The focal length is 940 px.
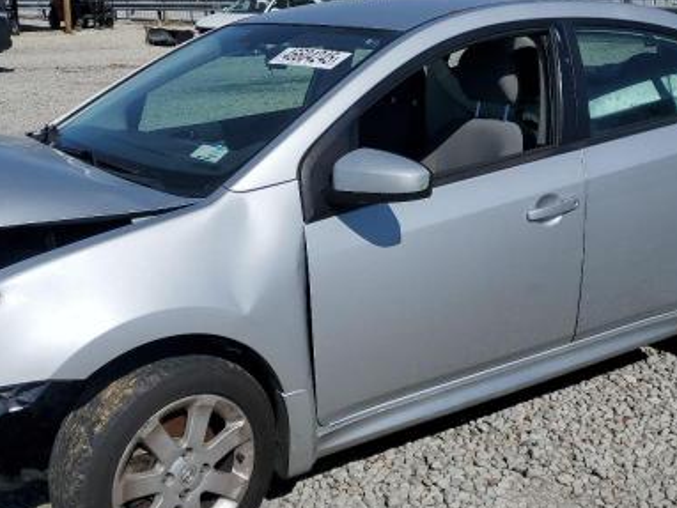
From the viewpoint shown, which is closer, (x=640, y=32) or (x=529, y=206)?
(x=529, y=206)

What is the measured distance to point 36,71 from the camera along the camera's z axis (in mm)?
20028

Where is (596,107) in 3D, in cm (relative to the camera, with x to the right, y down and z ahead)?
(101, -57, 370)

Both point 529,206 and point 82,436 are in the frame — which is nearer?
point 82,436

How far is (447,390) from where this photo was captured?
3.37 meters

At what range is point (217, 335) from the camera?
274 centimetres

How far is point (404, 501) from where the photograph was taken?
3.33 meters

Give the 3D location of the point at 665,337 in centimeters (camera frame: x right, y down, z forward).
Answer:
(142, 36, 415)

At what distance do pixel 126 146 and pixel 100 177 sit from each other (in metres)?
0.40

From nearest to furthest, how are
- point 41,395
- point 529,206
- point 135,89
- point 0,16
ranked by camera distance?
point 41,395 → point 529,206 → point 135,89 → point 0,16

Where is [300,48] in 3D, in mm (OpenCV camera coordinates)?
(-145, -780, 3553)

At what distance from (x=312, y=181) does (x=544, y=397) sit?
5.85 ft

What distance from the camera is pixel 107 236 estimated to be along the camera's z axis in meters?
2.69

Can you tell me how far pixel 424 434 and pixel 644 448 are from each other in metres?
0.86

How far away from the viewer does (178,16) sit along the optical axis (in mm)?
42733

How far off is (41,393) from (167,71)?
6.31 ft

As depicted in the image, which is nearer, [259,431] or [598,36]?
[259,431]

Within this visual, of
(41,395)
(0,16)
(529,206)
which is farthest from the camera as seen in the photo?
(0,16)

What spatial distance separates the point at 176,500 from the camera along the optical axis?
2818 mm

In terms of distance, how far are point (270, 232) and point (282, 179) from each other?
18cm

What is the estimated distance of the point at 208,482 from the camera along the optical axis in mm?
2866

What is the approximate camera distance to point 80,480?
2606 millimetres

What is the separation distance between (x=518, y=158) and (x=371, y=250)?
0.78 metres
